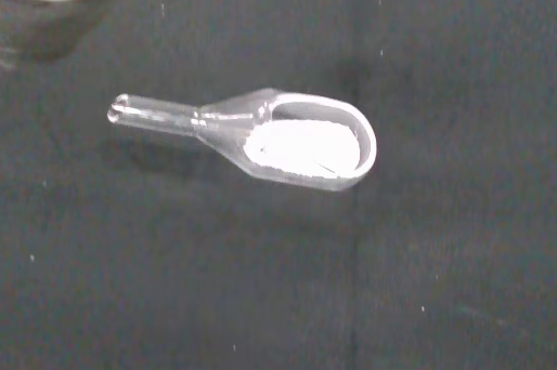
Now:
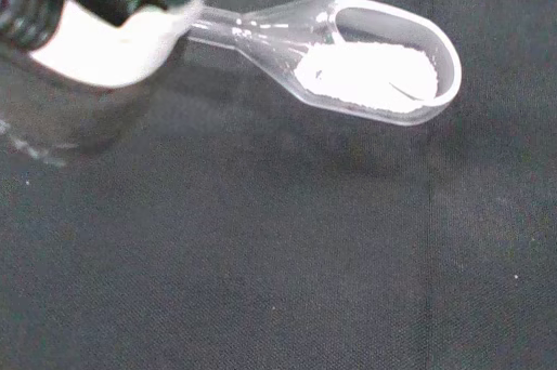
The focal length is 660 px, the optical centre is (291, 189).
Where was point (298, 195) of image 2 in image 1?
[250, 253]
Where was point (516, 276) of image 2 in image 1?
[423, 308]
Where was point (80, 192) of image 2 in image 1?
[75, 262]
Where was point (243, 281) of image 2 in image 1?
[208, 327]
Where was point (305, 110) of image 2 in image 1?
[253, 183]
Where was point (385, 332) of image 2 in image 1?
[321, 360]
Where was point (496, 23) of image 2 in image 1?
[408, 96]
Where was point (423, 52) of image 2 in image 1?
[347, 127]
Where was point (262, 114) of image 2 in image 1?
[219, 186]
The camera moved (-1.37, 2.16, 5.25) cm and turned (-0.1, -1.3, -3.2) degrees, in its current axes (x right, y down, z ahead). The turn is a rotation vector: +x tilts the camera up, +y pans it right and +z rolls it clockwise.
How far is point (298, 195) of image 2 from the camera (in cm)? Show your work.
In image 1: (250, 253)
Lens distortion: small
With the camera's turn undone = (250, 253) rotated by (0.1, 1.3, 3.2) degrees = (262, 250)
Disparity in y = 250 − 195 = 55 px
Pixels from centre = 250 − 189 = 61 px
Depth = (focal length × move down − pixels from centre × move ahead) ÷ disparity = (660 × 2.16 − 61 × 5.25) ÷ 55 = (1425.6 − 320.25) ÷ 55 = 1105.35 ÷ 55 = 20.1 cm
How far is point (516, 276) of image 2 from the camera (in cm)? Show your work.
In image 1: (423, 308)
Lens distortion: small
With the camera's turn undone = (423, 308) rotated by (0.1, 1.3, 3.2) degrees = (432, 315)
Disparity in x = 432 − 516 = -84 px
Pixels from centre = 432 − 291 = 141 px
Depth = (focal length × move right − pixels from centre × move ahead) ÷ disparity = (660 × (-1.37) − 141 × 5.25) ÷ (-84) = (-904.2 − 740.25) ÷ (-84) = -1644.45 ÷ (-84) = 19.6 cm
